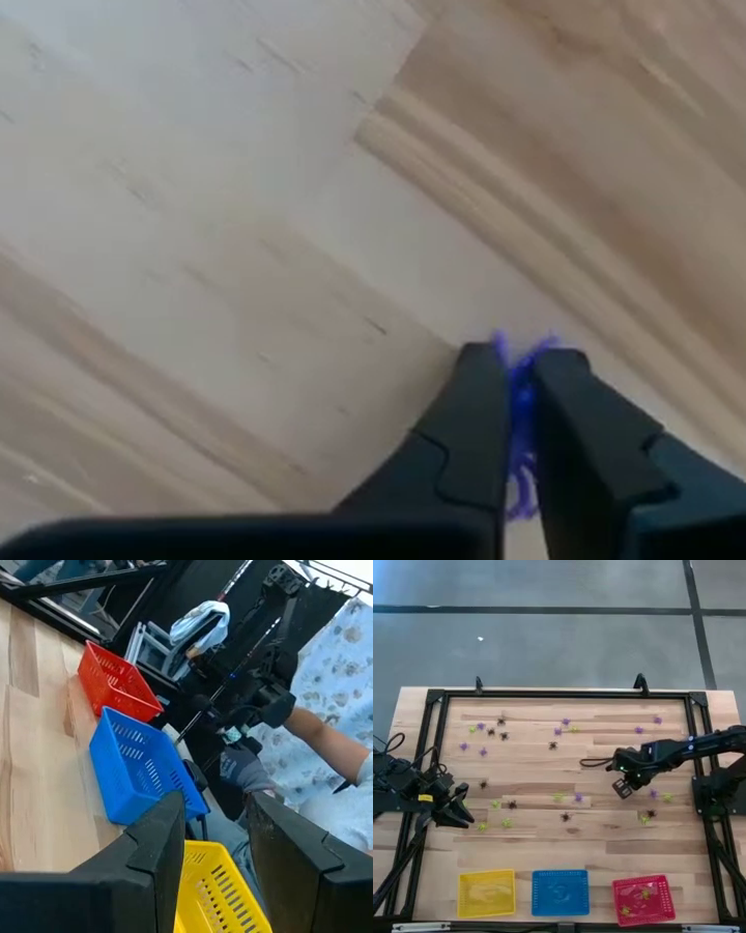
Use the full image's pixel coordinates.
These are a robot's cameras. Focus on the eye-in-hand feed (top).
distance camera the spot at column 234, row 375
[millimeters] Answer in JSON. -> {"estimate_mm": 104}
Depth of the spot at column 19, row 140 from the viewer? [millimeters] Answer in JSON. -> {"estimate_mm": 99}
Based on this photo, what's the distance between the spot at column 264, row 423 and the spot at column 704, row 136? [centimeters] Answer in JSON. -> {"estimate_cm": 7.7}
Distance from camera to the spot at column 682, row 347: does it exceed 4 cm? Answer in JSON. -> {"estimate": true}
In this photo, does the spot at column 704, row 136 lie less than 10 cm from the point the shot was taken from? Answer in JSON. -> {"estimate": true}
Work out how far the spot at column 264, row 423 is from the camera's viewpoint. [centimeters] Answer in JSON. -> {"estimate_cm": 10.6}
